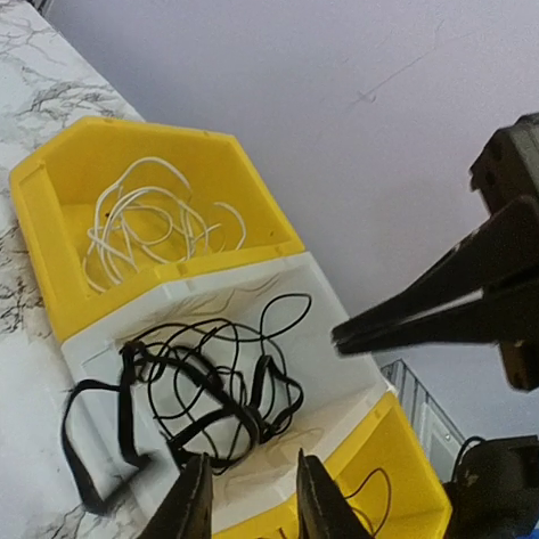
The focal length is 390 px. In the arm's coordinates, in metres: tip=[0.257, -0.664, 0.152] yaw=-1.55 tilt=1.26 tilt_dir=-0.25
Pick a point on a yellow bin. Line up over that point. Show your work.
Yellow bin: at (75, 160)
Spot straight below the gripper: (97, 504)
Gap right in the picture ≈ -0.080 m
Gap up in the picture ≈ 0.184 m
Picture right, in the arm's axes = (cos(yaw), sin(yaw)) = (cos(-1.55), sin(-1.55)) = (0.021, -1.000)
Picture up, in the arm's axes = (-sin(yaw), cos(yaw)) = (1.000, 0.021)
Move = gap right × picture right + gap up × picture up = -0.080 × (0.021, -1.000) + 0.184 × (1.000, 0.021) = (0.182, 0.084) m
Goal = tip + move = (0.257, -0.664) + (0.182, 0.084) = (0.439, -0.580) m
Length of the move = √(0.182² + 0.084²) = 0.200 m
Lined up already (within 0.02 m)? 0.200 ≥ 0.02, so no
